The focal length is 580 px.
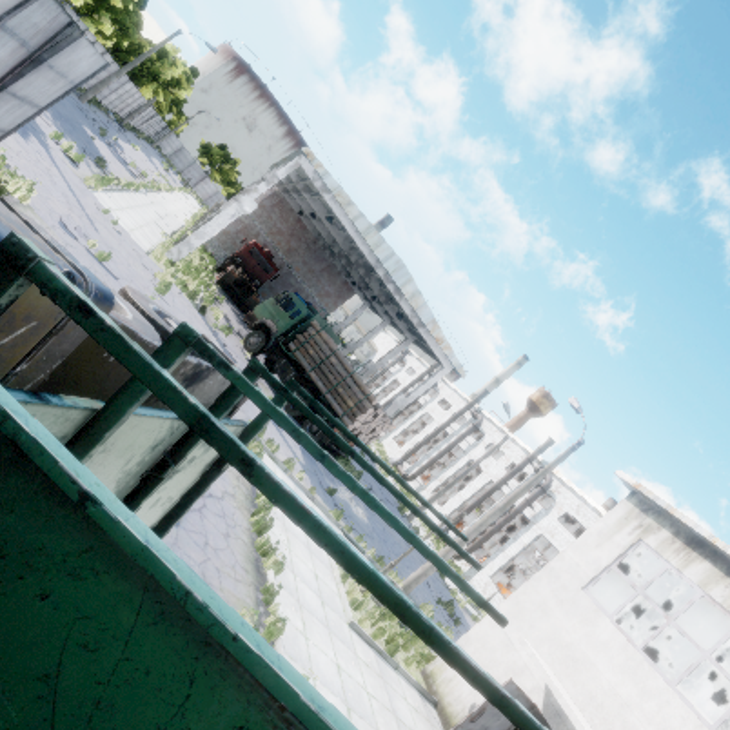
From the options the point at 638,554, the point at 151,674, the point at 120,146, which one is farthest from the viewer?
the point at 120,146

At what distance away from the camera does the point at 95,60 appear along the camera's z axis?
13.8 metres

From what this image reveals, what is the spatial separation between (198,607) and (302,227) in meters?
49.1

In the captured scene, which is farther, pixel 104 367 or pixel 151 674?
pixel 104 367

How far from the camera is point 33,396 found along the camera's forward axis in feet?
10.0

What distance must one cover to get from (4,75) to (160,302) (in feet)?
31.0

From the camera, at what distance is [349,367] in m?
27.1

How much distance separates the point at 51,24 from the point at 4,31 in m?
1.26

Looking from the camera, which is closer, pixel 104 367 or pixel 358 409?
pixel 104 367

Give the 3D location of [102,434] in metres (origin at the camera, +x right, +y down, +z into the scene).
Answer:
(-1.49, 0.40, 3.55)

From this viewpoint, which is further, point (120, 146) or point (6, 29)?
point (120, 146)

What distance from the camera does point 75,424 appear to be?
3477 mm

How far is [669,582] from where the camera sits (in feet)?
55.9

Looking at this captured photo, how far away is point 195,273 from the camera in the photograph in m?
30.8

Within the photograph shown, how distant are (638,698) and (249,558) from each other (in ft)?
28.9

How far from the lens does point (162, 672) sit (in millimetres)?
1046

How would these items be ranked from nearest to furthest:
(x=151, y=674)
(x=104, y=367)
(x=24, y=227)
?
(x=151, y=674) → (x=24, y=227) → (x=104, y=367)

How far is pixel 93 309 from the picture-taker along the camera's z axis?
2.10 metres

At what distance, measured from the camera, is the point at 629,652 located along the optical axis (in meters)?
12.8

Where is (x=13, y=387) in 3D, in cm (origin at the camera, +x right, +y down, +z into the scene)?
(-180, 12, 323)

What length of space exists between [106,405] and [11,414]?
2.61m

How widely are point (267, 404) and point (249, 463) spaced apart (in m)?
1.52

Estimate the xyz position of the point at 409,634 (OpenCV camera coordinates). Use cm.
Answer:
(140, 795, 1711)
